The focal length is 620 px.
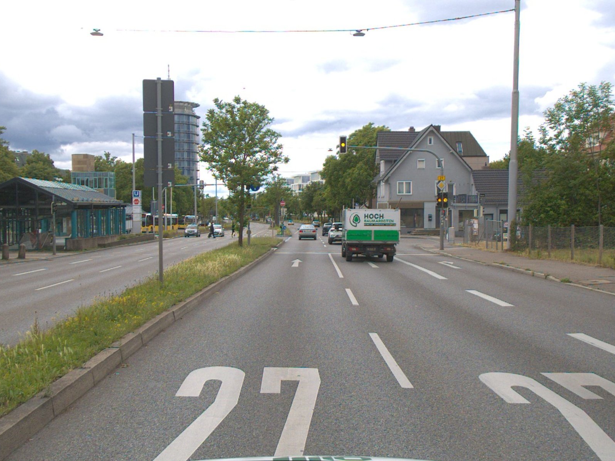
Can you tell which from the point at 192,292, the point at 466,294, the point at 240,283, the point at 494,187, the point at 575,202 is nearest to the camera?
the point at 192,292

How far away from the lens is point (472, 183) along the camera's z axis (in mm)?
71286

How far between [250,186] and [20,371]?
3036cm

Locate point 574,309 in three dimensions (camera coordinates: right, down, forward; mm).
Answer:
(4978, 1392, 11721)

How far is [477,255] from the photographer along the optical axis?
97.6 feet

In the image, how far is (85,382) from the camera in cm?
550

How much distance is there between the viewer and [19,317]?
10885 millimetres

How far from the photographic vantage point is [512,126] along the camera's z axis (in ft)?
97.7

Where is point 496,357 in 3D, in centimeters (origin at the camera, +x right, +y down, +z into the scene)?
(226, 145, 752)

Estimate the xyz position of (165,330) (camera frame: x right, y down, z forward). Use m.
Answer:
(-2.00, 1.34, 8.66)

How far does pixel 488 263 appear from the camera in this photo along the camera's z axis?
80.3ft

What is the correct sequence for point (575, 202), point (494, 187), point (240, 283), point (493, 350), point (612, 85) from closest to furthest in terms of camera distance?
point (493, 350) → point (240, 283) → point (612, 85) → point (575, 202) → point (494, 187)

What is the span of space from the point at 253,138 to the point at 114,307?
2169 centimetres

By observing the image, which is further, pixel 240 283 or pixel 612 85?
pixel 612 85

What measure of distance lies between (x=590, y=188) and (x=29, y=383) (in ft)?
95.0

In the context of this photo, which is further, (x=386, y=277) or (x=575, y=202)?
(x=575, y=202)

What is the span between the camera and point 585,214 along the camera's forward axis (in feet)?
97.0

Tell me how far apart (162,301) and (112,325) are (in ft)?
7.51

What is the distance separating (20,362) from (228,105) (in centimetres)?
2503

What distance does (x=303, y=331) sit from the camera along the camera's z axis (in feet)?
29.8

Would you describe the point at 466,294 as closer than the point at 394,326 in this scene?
No

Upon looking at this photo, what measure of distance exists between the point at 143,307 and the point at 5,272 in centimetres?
1743

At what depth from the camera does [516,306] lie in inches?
474
